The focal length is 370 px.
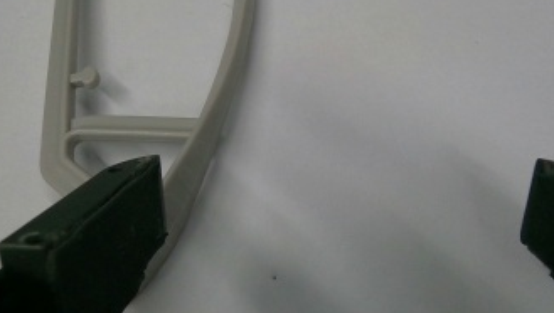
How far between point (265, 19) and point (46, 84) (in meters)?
0.104

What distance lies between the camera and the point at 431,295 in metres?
0.112

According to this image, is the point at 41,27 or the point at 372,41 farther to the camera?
the point at 41,27

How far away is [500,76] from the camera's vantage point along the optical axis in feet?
0.486

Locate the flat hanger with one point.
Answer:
[228,96]

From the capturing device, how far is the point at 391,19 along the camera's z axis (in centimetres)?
17.0

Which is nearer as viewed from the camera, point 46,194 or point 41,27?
point 46,194

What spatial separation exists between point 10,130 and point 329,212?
0.137 meters

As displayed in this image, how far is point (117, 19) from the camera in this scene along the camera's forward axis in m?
0.188

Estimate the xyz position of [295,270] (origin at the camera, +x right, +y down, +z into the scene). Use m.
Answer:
(0.006, 0.037, 0.121)

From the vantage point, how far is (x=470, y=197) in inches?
4.93

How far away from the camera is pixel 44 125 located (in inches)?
5.69

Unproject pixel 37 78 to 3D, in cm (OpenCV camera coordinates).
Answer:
(-10.9, -3.6, 17.4)

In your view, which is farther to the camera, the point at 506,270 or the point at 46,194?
the point at 46,194

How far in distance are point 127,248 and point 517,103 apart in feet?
0.490

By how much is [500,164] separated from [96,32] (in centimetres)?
19.1

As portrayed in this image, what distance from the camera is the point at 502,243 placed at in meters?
0.117

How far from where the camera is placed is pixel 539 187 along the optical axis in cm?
7.6
